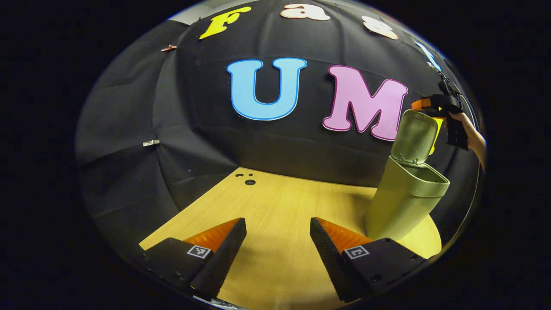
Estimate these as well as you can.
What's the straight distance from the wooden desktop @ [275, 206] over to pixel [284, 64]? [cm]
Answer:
about 65.1 cm
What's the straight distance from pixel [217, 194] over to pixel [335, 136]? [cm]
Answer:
about 57.9 cm
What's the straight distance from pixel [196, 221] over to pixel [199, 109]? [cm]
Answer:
about 60.4 cm
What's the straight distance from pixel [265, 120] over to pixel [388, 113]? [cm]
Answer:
about 54.2 cm
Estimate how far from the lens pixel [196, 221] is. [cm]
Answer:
about 37.7 cm
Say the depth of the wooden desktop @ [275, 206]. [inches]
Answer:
about 20.3 in
